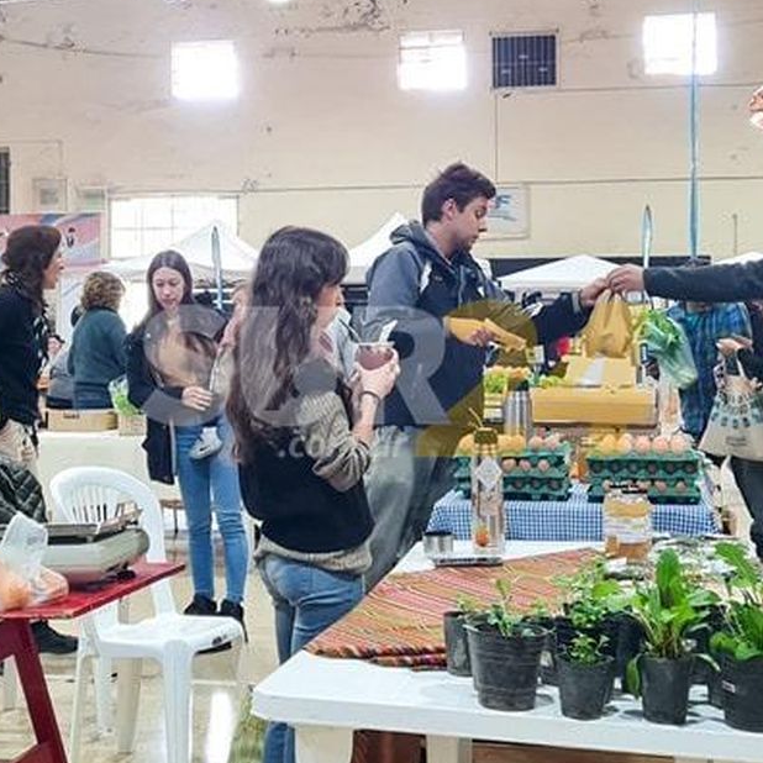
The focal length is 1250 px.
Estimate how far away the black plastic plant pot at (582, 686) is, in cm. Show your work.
Opposite edges: (585, 661), (585, 721)
Real size ≈ 8.0 cm
Apparent size = 721 - 661 = 60 px
Depth = focal length * real size / apparent size = 1250 * 8.0 / 60 = 166.7 cm
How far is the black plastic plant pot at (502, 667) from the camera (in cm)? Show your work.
Opposite edges: (498, 626), (498, 711)
Real size ≈ 11.7 cm
Apparent size = 711 - 626 = 85 px
Depth = focal length * real size / apparent size = 1250 * 11.7 / 85 = 172.1 cm
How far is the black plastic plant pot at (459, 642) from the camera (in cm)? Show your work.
Opposite edges: (454, 609), (460, 676)
Real size ≈ 9.9 cm
Apparent size = sqrt((460 - 454)^2 + (676 - 609)^2) = 67 px
Depth = focal length * real size / apparent size = 1250 * 9.9 / 67 = 184.7 cm
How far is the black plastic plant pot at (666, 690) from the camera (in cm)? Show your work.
Opposite edges: (667, 656), (667, 725)
Real size ≈ 9.1 cm
Apparent size = 725 - 656 = 69 px
Depth = focal length * real size / apparent size = 1250 * 9.1 / 69 = 164.9 cm
